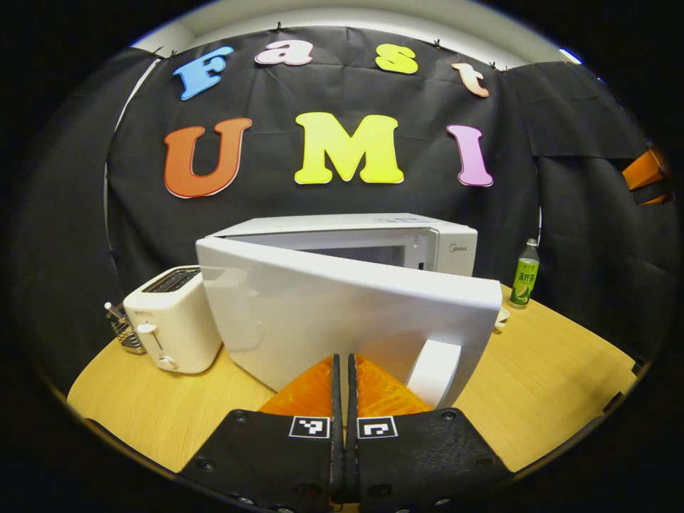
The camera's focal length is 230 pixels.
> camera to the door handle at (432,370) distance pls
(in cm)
9.7
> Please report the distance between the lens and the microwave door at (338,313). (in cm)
14.3
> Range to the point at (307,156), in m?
0.608
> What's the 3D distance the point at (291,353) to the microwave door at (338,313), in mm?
86
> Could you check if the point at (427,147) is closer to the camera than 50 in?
yes
